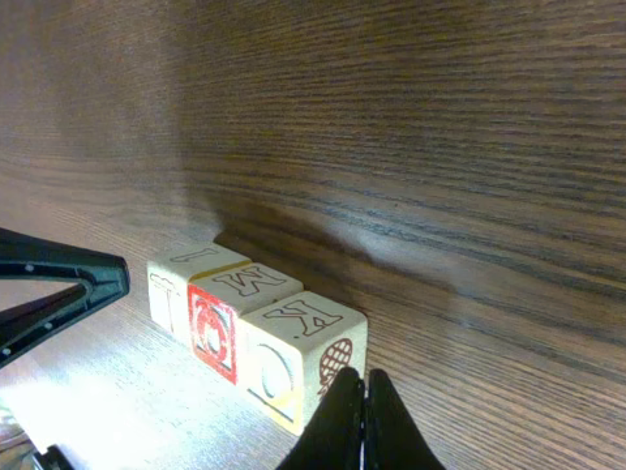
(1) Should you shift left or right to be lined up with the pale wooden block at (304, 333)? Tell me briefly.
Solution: Left, I think.
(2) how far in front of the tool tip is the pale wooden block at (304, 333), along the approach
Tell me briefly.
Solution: Something like 3.0 centimetres.
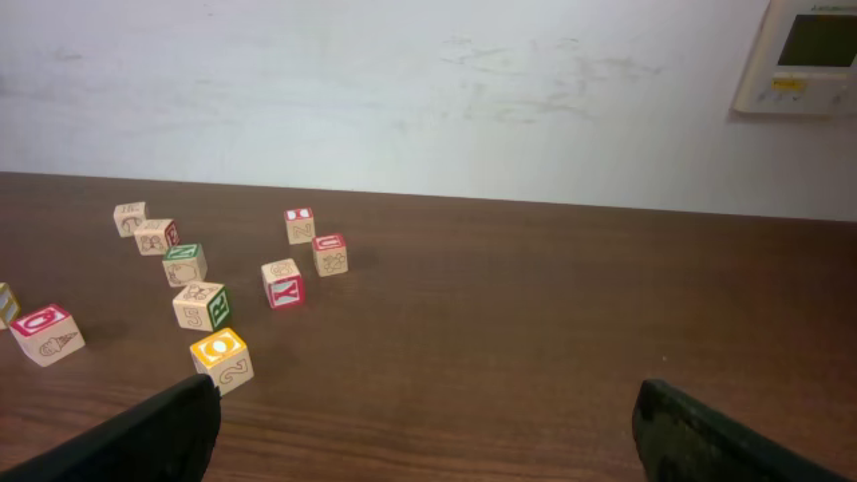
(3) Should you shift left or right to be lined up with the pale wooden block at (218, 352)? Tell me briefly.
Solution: Left, I think.
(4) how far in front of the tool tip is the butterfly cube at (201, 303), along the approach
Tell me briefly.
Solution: Something like 22.5 centimetres.
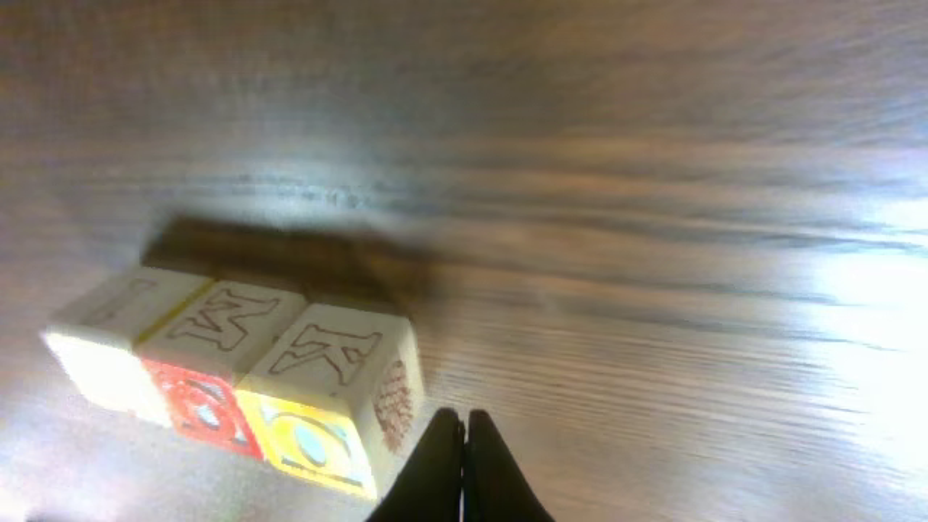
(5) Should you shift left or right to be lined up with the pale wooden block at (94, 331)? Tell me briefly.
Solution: Left, I think.
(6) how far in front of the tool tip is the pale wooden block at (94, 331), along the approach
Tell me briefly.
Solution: Something like 2.1 centimetres.
